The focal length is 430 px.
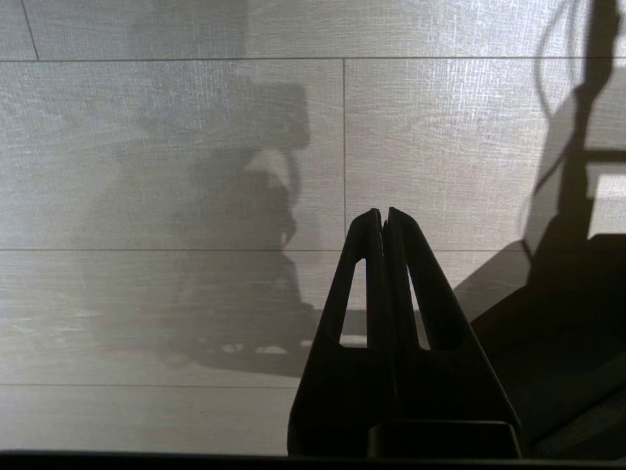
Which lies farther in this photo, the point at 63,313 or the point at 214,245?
the point at 63,313

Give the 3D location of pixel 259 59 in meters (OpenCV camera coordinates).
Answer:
(-0.047, -0.160, 0.396)

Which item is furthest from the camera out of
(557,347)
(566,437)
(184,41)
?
(557,347)

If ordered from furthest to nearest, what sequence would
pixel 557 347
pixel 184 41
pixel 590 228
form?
pixel 557 347 > pixel 590 228 > pixel 184 41

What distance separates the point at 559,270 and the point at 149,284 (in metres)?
0.464

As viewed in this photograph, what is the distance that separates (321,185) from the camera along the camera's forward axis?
0.437 meters

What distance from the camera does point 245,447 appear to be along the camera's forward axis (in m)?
0.606

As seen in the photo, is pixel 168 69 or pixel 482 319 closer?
pixel 168 69

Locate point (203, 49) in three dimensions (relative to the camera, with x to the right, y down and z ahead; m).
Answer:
(-0.098, -0.169, 0.397)

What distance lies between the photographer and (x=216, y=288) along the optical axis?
19.69 inches

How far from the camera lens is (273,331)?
20.38 inches

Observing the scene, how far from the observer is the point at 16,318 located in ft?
1.814

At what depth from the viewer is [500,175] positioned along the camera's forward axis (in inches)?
16.34

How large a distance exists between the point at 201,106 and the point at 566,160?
0.359m

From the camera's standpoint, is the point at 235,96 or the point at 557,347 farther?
the point at 557,347

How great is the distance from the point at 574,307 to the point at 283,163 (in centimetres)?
36.6

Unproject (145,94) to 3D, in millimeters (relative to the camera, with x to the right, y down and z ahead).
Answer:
(-158, -134, 420)

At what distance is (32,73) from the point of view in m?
0.425

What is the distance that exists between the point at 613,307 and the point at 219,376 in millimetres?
484

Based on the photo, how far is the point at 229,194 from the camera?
45.1 centimetres

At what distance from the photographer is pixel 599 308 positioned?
1.515 ft

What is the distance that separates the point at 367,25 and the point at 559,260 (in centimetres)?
31.4

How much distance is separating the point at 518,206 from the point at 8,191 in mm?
540
